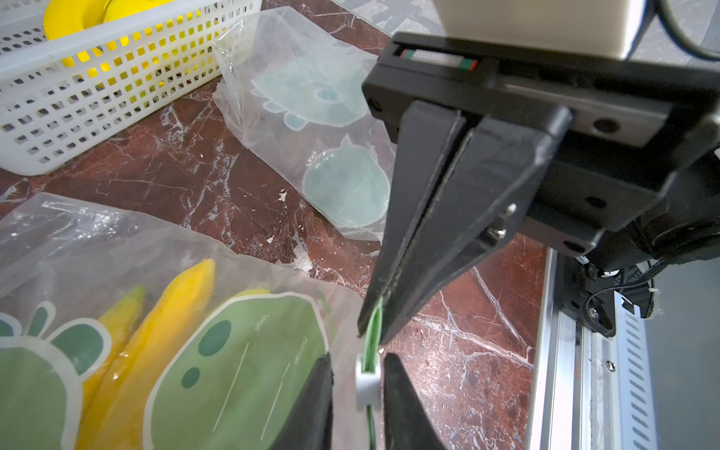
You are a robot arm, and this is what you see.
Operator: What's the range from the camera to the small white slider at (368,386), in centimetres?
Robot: 8.1
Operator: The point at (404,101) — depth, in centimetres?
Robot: 9.5
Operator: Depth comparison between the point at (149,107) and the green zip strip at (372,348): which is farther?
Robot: point at (149,107)
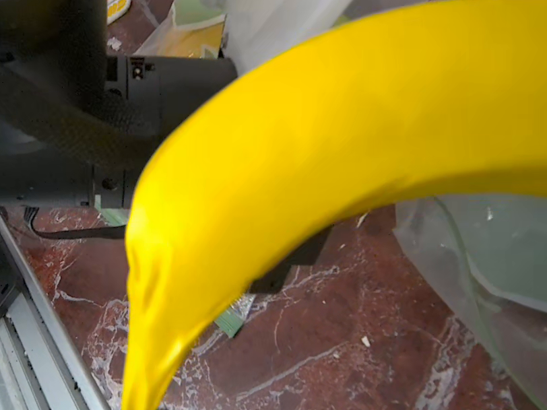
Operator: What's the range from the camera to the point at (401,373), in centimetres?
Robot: 26.6
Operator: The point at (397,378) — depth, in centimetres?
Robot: 26.7
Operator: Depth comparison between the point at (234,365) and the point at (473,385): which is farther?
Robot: point at (234,365)
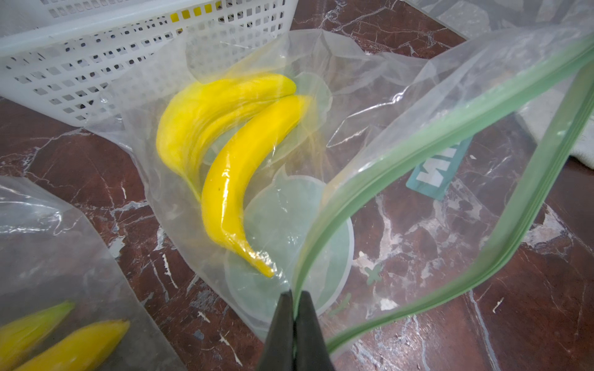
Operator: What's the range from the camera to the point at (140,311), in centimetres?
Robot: 16.3
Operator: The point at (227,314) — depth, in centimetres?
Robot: 17.3
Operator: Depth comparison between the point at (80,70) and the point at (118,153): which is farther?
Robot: point at (118,153)
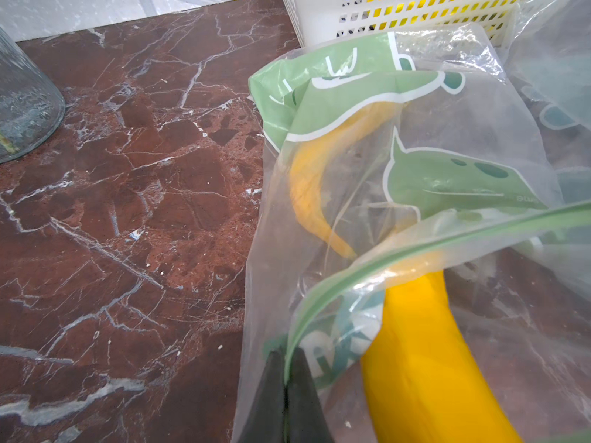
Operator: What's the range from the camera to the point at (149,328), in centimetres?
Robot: 18.7
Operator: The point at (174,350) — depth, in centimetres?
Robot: 18.1
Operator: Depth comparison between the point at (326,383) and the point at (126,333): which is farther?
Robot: point at (126,333)
